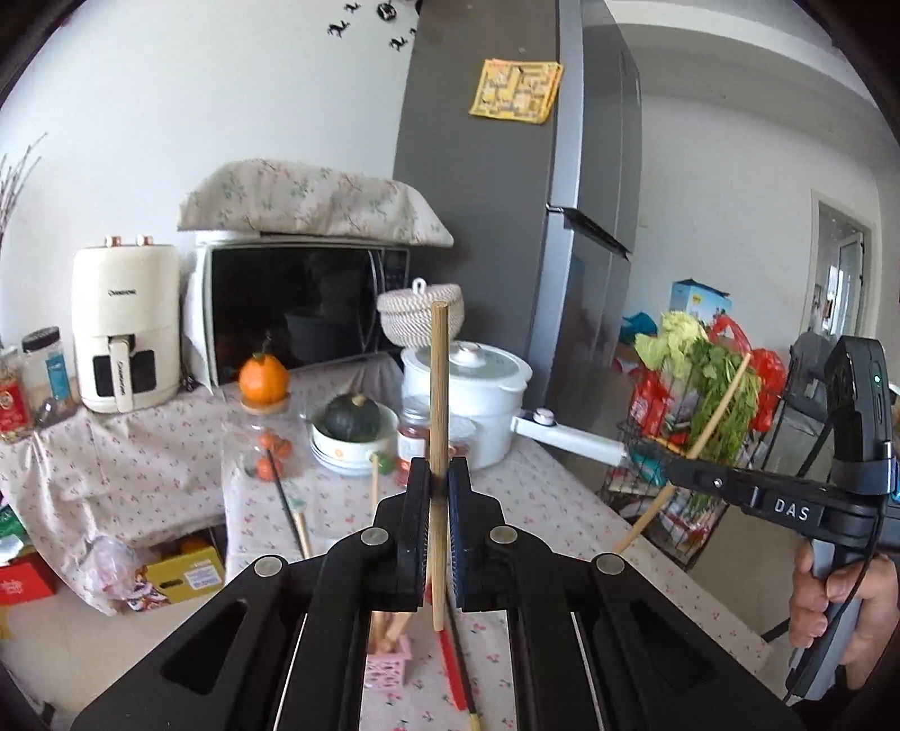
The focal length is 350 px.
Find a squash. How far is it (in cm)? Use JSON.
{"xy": [351, 417], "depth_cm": 55.6}
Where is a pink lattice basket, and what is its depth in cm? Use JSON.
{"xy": [386, 668], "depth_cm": 21.0}
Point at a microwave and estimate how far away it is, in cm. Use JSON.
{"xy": [301, 298], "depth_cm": 60.9}
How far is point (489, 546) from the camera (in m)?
0.076
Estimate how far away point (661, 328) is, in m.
0.526
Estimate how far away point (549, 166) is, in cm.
67.0
